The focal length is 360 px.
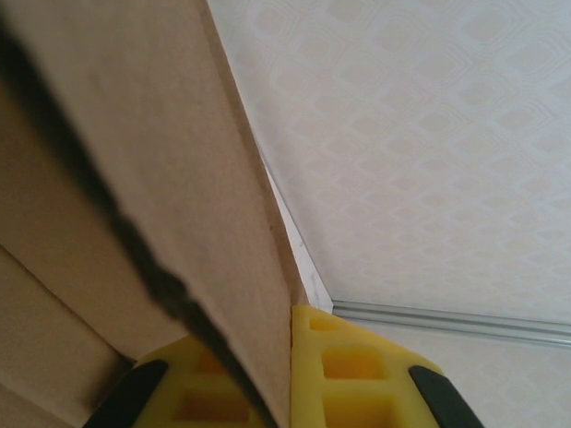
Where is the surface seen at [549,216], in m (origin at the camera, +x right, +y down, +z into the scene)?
(0.317, 0.003, 0.430)

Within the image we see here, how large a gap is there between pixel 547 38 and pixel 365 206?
0.28 metres

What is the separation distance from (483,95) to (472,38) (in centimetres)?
5.8

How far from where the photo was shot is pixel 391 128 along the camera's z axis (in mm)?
388

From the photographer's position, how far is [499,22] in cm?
27.6

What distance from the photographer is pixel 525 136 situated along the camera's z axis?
35.1cm

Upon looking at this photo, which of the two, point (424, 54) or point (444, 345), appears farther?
point (444, 345)

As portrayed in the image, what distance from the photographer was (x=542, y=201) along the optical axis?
41.4 cm

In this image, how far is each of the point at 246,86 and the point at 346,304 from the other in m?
0.56

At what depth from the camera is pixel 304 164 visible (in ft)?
1.56

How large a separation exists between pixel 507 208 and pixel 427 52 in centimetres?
23.6

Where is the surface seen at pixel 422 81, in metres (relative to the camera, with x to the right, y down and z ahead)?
(0.127, -0.123, 0.333)

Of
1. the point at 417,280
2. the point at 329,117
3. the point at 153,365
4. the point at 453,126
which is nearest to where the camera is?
the point at 153,365

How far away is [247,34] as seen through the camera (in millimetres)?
343

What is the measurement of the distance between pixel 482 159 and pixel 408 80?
0.13m

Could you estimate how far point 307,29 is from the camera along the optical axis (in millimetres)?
323

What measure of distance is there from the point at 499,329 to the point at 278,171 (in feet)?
1.77

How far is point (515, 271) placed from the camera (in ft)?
1.79

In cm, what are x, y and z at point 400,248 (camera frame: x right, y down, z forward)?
(18.4, 5.5, 57.5)

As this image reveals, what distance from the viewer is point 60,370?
0.650 ft

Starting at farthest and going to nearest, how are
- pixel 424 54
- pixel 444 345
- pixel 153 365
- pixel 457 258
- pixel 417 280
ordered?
pixel 444 345, pixel 417 280, pixel 457 258, pixel 424 54, pixel 153 365

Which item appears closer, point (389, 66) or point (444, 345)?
point (389, 66)
